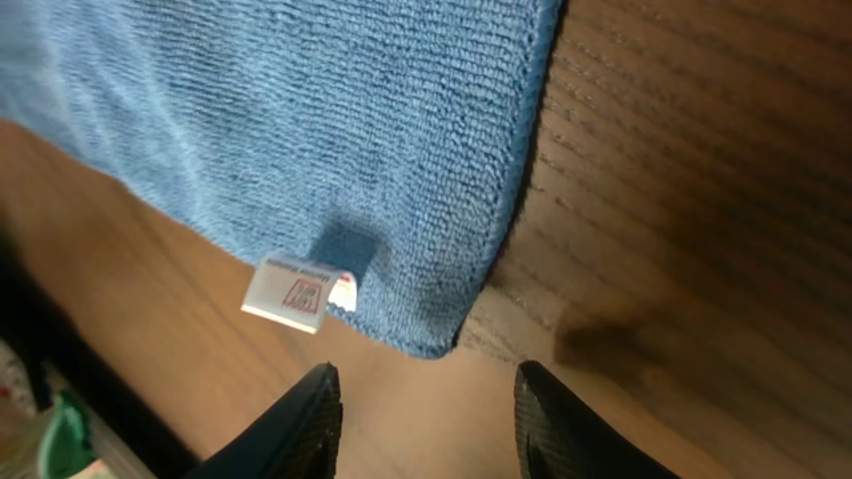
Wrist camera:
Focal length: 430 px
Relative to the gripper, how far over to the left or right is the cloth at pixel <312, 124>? 1.1 inches to the left or so.
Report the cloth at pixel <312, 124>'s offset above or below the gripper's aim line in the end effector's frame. It's 2.0 inches up.
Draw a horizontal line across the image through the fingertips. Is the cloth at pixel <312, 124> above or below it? The cloth at pixel <312, 124> appears above the fingertips in the image.
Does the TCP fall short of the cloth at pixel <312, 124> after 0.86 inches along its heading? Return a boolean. true
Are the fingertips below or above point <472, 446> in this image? In the image, the fingertips are above point <472, 446>.
